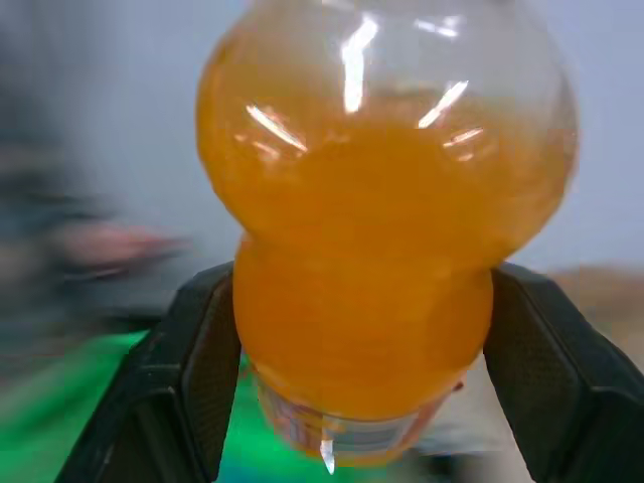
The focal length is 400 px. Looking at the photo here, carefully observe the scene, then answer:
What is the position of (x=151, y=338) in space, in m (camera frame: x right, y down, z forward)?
(-0.029, 0.016, 0.067)

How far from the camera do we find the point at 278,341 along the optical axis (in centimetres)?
7.4

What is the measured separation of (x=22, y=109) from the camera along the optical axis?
0.842m

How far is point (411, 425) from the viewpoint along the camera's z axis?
84 millimetres

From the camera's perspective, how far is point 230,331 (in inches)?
3.12

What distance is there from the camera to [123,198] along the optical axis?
90.9 cm

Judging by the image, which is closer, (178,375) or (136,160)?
(178,375)

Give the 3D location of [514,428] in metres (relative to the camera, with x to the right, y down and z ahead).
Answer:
(0.037, 0.035, 0.075)

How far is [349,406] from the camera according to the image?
76 mm

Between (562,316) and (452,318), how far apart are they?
0.76 inches

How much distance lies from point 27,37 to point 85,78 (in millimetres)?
151

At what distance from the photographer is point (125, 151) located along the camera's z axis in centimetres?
87.4

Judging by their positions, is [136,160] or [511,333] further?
[136,160]

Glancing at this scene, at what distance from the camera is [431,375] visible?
0.076 meters

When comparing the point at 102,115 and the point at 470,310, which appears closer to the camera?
the point at 470,310

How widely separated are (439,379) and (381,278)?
2.7 cm

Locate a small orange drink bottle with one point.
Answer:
(382, 200)
